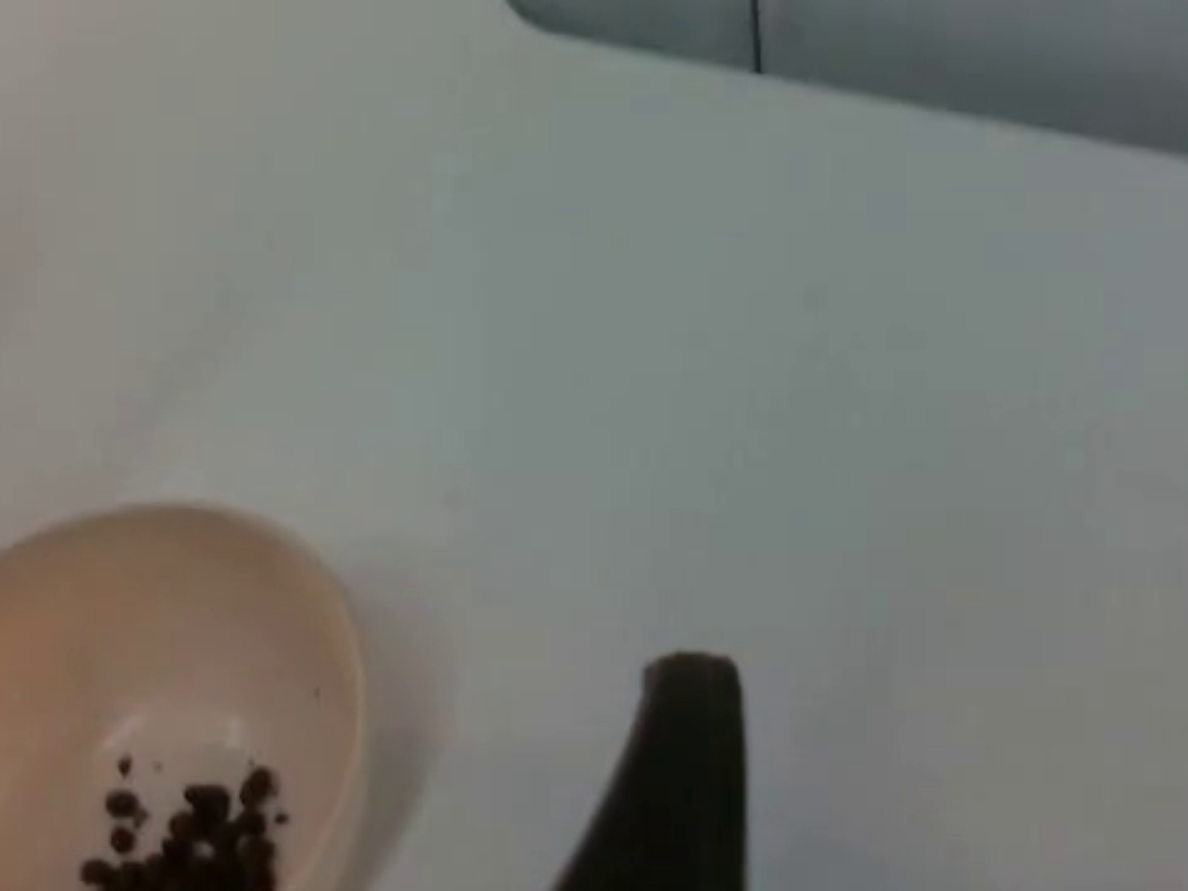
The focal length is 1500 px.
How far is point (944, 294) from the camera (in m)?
0.549
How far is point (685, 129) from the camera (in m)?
0.621
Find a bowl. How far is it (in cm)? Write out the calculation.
Position in the image: (171, 642)
Edge pixels: (102, 514), (102, 855)
Size in pixels = 855 − 514 = 341 px
Physical size ≈ 10.1 cm
Distance from the camera = focal length × physical size / size in pixels = 1500 × 10.1 / 341 = 44.4 cm
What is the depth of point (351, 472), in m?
0.524
